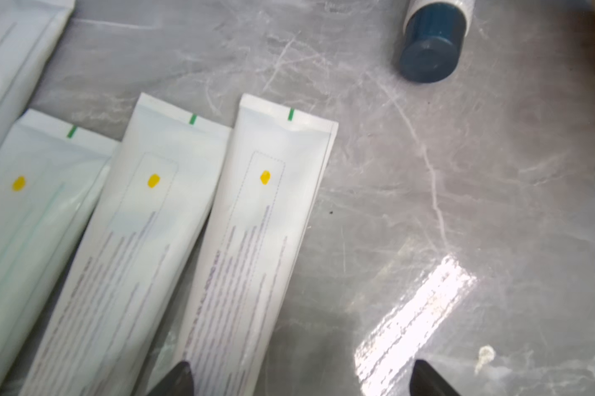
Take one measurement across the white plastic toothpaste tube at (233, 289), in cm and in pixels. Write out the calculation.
Real size ≈ 4.0 cm
Edge pixels: (194, 277), (281, 304)
Size in pixels = √((281 - 194)² + (304 - 277)²) = 91 px
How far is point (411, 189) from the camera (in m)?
0.14
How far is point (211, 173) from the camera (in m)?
0.14
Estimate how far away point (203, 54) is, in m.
0.14
